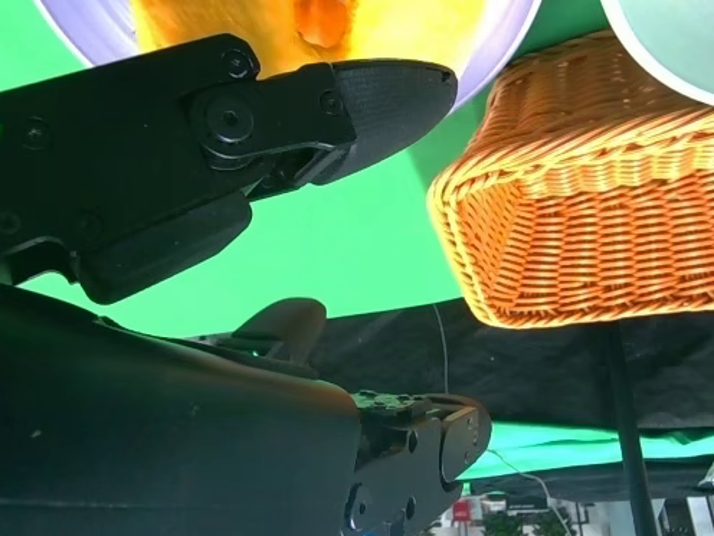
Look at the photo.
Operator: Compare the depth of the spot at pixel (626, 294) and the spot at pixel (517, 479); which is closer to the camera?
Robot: Comparing how far the spot at pixel (626, 294) and the spot at pixel (517, 479) are from the camera, the nearer is the spot at pixel (626, 294).
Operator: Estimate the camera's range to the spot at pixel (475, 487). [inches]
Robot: The camera's distance to the spot at pixel (475, 487) comes out to 47.8 inches.
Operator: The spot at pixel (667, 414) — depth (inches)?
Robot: The camera sees the spot at pixel (667, 414) at a depth of 30.0 inches.
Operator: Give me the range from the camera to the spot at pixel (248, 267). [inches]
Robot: Relative to the camera, the spot at pixel (248, 267) sits at a depth of 17.7 inches.
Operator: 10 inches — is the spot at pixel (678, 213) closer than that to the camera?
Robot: No.
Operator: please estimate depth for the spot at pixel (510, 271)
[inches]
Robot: The spot at pixel (510, 271) is at a depth of 15.2 inches.
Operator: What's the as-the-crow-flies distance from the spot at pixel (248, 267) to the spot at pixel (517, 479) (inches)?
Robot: The Euclidean distance from the spot at pixel (248, 267) to the spot at pixel (517, 479) measures 32.6 inches.
